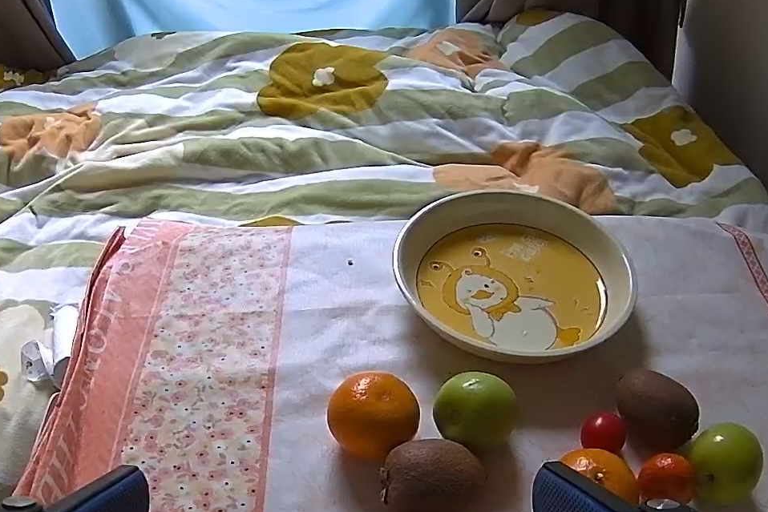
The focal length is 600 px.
Input: Packing a shelf left to right in the order shown in the photo, does the kiwi go in before or after the green apple?
(A) before (B) after
Output: B
Input: Suppose a pointer is wrongly resting on the green apple instead of the kiwi. To fix it, should it slide left or right in the picture?
(A) left (B) right
Output: B
Input: To slide the yellow duck bowl @ (512,276) to the horizontal centre of the photo, which way should it move, right or left?
(A) right (B) left
Output: B
